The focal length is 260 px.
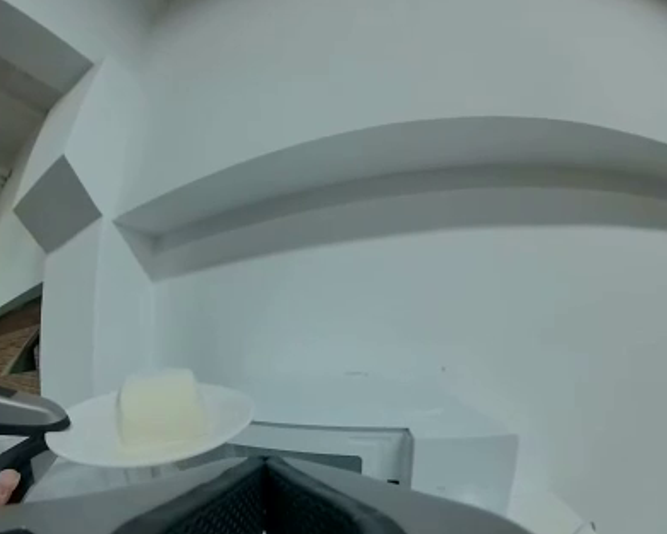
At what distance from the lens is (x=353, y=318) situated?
1.755 ft

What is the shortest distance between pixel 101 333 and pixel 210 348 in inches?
11.18

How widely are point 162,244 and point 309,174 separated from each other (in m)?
0.49

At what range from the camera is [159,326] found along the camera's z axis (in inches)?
23.98

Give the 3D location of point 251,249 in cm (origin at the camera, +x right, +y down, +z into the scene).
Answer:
(-20.0, -4.7, 62.4)

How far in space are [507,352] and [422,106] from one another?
0.49m

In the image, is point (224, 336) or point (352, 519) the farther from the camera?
point (224, 336)

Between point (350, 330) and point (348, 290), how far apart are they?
0.273 feet

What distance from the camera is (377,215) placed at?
596 mm

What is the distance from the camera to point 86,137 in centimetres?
49.9

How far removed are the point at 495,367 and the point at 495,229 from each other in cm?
28.3

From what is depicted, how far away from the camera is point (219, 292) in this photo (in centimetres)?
60.5

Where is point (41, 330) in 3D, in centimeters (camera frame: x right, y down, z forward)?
(-92.8, 15.0, 48.7)

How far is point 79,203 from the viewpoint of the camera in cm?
50.4

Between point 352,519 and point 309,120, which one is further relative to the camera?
point 309,120

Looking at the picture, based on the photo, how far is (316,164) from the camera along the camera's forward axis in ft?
1.84

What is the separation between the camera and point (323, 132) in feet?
1.60

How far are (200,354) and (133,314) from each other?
9.20 inches

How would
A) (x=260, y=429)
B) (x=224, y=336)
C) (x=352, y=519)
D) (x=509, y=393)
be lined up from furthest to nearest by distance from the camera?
(x=224, y=336)
(x=509, y=393)
(x=260, y=429)
(x=352, y=519)

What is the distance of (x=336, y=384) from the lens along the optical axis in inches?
19.51

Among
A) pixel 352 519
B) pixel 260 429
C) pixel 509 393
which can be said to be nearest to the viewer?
pixel 352 519

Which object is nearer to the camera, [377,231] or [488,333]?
[488,333]

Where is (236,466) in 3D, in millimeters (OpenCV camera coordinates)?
(-35, 77, 75)
